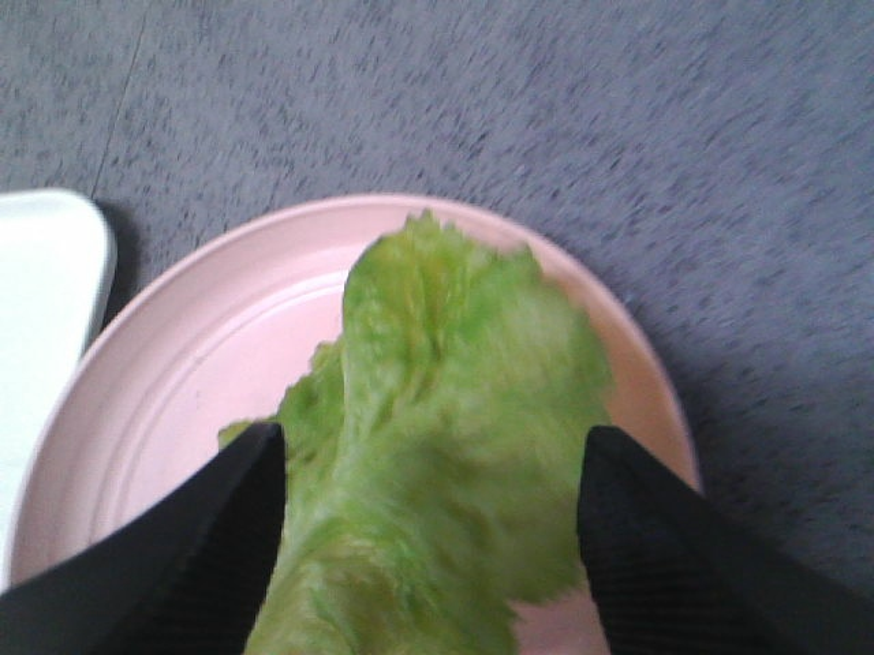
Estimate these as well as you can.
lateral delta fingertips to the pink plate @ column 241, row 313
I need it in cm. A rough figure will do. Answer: 7 centimetres left.
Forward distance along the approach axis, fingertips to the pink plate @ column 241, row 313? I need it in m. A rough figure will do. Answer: Roughly 0.12 metres.
